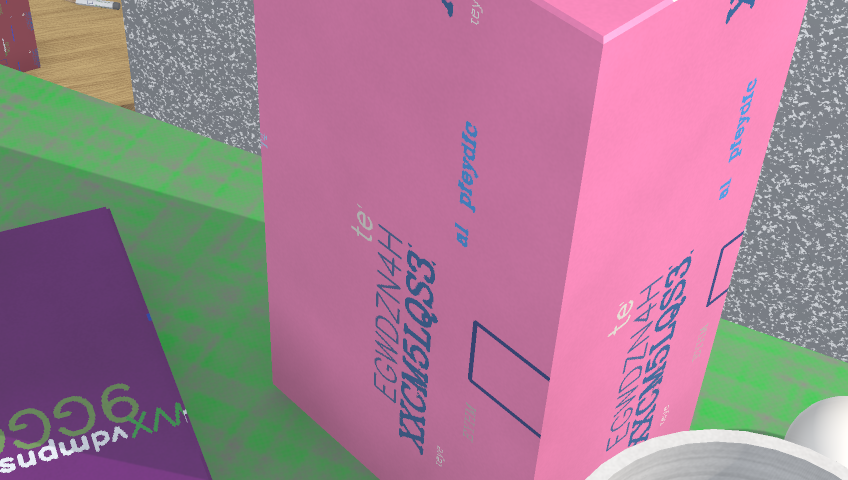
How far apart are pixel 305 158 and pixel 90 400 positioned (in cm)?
9.0

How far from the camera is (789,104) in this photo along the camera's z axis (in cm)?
50.0

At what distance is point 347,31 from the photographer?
0.931ft

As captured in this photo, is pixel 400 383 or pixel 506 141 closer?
pixel 506 141

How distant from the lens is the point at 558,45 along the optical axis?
23.9 centimetres

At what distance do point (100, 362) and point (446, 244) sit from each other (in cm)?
11.8

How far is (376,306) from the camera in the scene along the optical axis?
0.329 meters

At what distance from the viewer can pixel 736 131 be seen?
289mm

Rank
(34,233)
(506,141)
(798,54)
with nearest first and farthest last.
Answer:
1. (506,141)
2. (34,233)
3. (798,54)

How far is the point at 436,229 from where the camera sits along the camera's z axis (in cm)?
29.4

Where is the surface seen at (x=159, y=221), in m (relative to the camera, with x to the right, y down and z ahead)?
(-0.081, -0.006, 0.439)

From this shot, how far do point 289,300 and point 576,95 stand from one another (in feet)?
0.457

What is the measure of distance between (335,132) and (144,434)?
0.098m

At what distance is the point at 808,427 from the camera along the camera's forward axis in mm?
357

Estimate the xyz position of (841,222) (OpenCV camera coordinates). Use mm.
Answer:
(153, -6, 523)

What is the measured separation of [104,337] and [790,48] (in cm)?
19.1

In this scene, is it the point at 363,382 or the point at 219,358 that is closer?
the point at 363,382

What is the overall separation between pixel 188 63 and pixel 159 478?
312mm

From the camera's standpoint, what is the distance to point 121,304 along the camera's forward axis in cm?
38.1

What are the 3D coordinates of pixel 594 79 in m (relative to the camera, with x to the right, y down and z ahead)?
(0.028, -0.027, 0.236)

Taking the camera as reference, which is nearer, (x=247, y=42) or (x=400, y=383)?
(x=400, y=383)

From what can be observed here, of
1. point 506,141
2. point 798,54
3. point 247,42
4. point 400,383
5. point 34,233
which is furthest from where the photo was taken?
point 247,42

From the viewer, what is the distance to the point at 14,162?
1.493 feet
